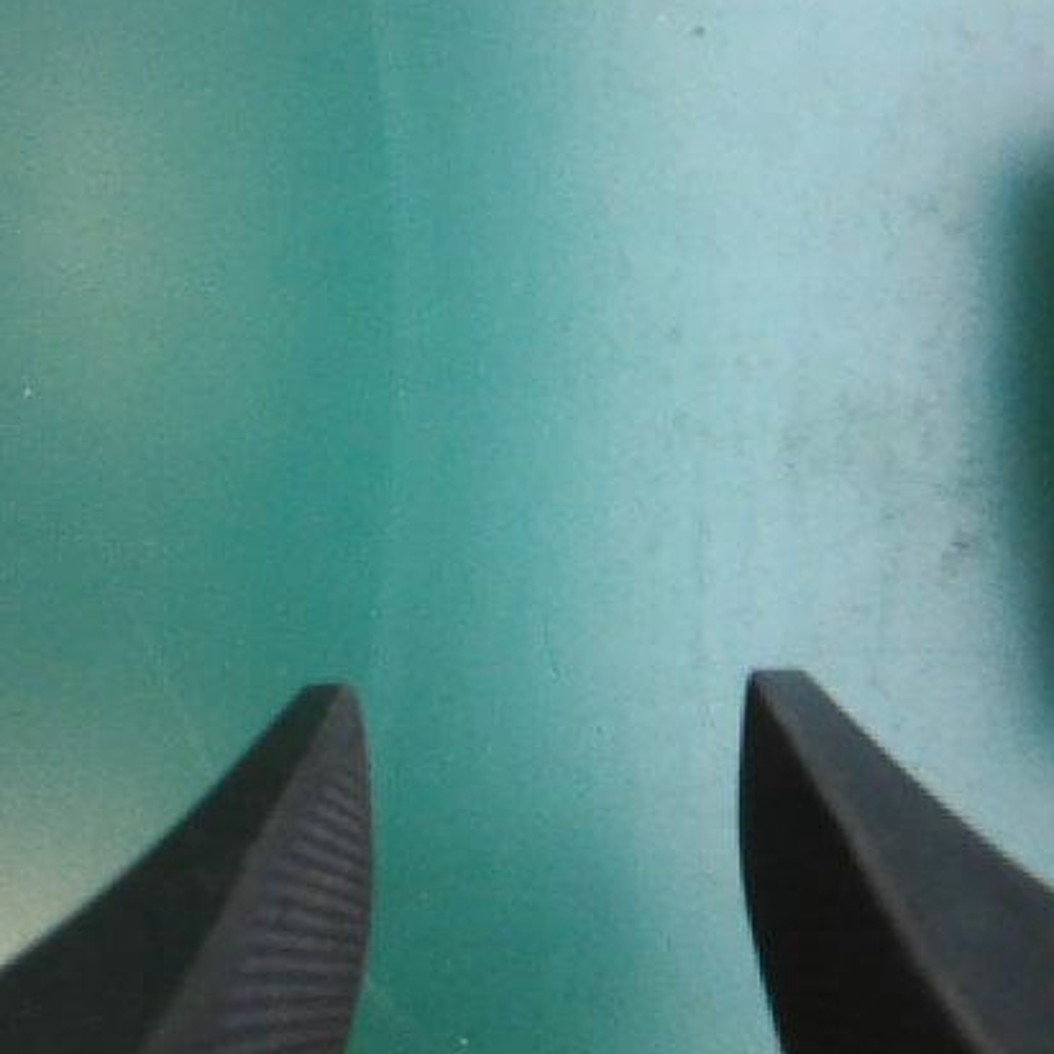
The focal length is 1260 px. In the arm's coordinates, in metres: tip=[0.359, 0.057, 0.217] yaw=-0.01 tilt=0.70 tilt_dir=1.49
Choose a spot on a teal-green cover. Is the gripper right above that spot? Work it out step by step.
Teal-green cover: at (630, 272)
Where the gripper would land: (514, 831)
Error right in the image ≈ 0.031 m
Error up in the image ≈ 0.128 m
Image right, in the arm's axes = (cos(yaw), sin(yaw)) = (cos(-0.01), sin(-0.01)) = (1.000, -0.010)
Image up, in the arm's axes = (-sin(yaw), cos(yaw)) = (0.010, 1.000)
Move = error right × image right + error up × image up = 0.031 × (1.000, -0.010) + 0.128 × (0.010, 1.000) = (0.032, 0.128) m
New position = tip + move = (0.359, 0.057) + (0.032, 0.128) = (0.391, 0.185) m
Distance to move = √(0.032² + 0.128²) = 0.132 m
Lined up (within 0.02 m)? 0.132 ≥ 0.02, so no
